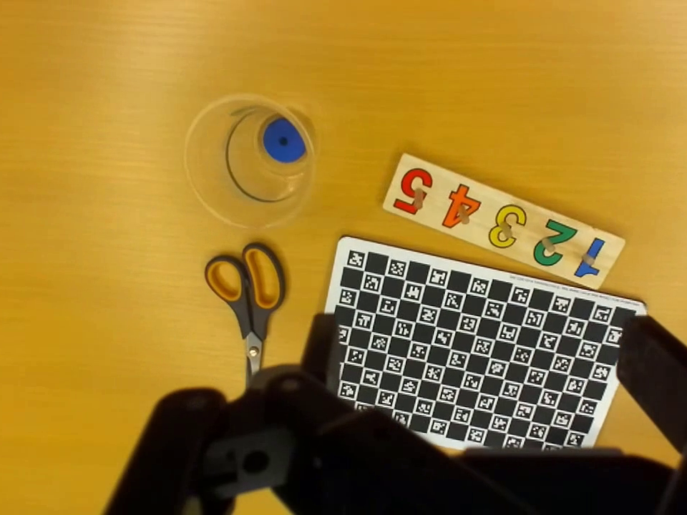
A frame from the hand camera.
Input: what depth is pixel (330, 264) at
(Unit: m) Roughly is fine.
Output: Close to 0.51 meters.
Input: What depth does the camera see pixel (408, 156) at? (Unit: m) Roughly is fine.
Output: The camera is 0.46 meters from pixel (408, 156).
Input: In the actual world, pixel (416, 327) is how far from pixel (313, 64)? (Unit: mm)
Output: 261 millimeters or so.
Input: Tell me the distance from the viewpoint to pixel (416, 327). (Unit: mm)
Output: It's roughly 514 millimeters from the lens.
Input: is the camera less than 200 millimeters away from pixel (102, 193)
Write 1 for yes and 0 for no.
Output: 0
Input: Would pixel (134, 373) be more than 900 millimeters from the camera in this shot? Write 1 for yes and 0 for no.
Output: 0
